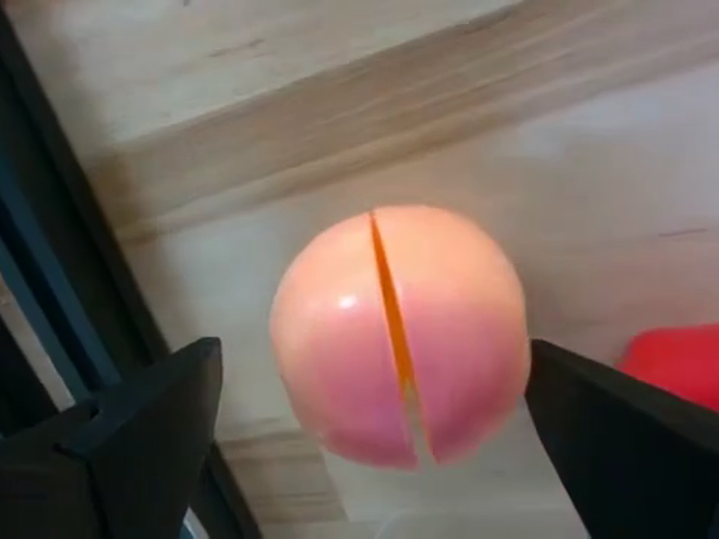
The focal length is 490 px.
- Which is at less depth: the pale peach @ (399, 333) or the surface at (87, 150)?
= pale peach @ (399, 333)
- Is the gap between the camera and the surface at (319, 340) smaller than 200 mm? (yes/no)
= yes
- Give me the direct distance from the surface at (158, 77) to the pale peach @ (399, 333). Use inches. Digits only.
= 3.4
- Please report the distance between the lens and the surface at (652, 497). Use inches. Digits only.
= 2.8
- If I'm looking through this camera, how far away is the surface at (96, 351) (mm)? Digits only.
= 126
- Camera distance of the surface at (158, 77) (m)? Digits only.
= 0.116
